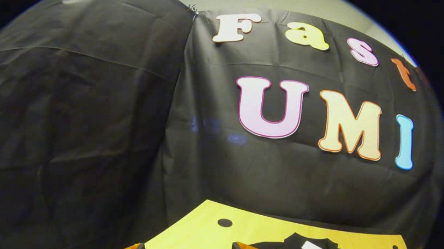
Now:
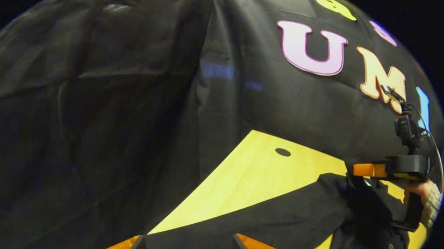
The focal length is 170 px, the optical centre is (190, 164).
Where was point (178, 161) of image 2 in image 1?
[144, 221]
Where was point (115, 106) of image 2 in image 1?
[80, 182]
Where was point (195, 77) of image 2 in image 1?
[161, 147]
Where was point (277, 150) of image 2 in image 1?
[219, 221]
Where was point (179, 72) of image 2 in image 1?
[141, 146]
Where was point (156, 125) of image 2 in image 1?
[119, 194]
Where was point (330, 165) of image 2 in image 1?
[271, 232]
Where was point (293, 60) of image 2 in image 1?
[248, 125]
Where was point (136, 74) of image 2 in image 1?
[98, 156]
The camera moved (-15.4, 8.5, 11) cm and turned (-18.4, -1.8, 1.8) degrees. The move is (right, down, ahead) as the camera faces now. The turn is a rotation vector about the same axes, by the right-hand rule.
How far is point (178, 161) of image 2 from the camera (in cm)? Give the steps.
Match in image 1: (144, 221)
Lens distortion: too large to triangulate
Estimated depth: about 81.3 cm
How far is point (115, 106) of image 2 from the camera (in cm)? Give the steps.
Match in image 1: (80, 182)
Lens distortion: too large to triangulate
Estimated depth: about 36.4 cm
